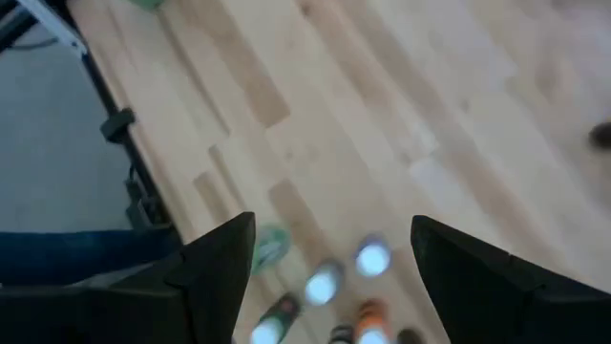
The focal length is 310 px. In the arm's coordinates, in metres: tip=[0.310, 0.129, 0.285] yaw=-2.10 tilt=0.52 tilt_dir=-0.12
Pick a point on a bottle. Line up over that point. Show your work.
Bottle: pixel (372, 326)
Going straight down, the gripper lands at: (366, 214)
Gap right in the picture ≈ 0.008 m
Gap up in the picture ≈ -0.110 m
Picture right, in the arm's axes = (cos(yaw), sin(yaw)) = (cos(-2.10), sin(-2.10)) = (-0.505, -0.863)
Picture up, in the arm's axes = (-sin(yaw), cos(yaw)) = (0.863, -0.505)
Move = gap right × picture right + gap up × picture up = 0.008 × (-0.505, -0.863) + (-0.110) × (0.863, -0.505) = (-0.099, 0.049) m
Goal = tip + move = (0.310, 0.129) + (-0.099, 0.049) = (0.211, 0.178) m
Distance to move = √((-0.099)² + 0.049²) = 0.110 m
Lined up before moving (within 0.02 m)? 0.110 ≥ 0.02, so no
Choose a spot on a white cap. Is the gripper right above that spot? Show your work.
White cap: pixel (374, 254)
Going straight down, the gripper lands at: (366, 214)
Gap right in the picture ≈ 0.011 m
Gap up in the picture ≈ -0.036 m
Picture right, in the arm's axes = (cos(yaw), sin(yaw)) = (cos(-2.10), sin(-2.10)) = (-0.505, -0.863)
Picture up, in the arm's axes = (-sin(yaw), cos(yaw)) = (0.863, -0.505)
Move = gap right × picture right + gap up × picture up = 0.011 × (-0.505, -0.863) + (-0.036) × (0.863, -0.505) = (-0.037, 0.009) m
Goal = tip + move = (0.310, 0.129) + (-0.037, 0.009) = (0.273, 0.138) m
Distance to move = √((-0.037)² + 0.009²) = 0.038 m
Lined up (within 0.02 m)? 0.038 ≥ 0.02, so no
